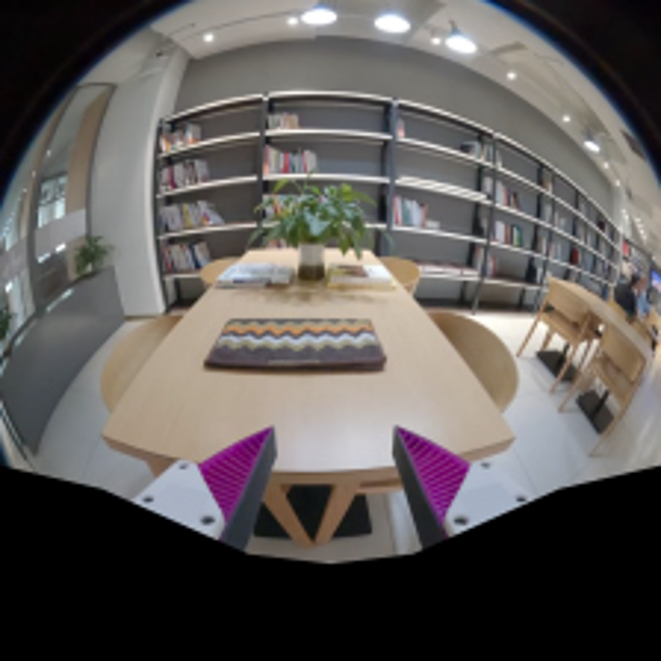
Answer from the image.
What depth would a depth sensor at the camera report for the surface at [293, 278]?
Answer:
approx. 0.92 metres
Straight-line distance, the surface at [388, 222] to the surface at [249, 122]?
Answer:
approx. 1.64 metres
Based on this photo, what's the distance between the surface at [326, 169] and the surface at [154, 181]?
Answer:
approx. 1.63 metres
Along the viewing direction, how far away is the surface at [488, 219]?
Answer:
approx. 2.04 metres
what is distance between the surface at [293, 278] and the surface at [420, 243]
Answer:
approx. 1.99 metres
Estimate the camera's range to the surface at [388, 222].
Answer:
approx. 2.09 metres
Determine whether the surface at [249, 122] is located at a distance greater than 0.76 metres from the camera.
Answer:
yes
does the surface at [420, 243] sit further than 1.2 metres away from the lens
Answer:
yes
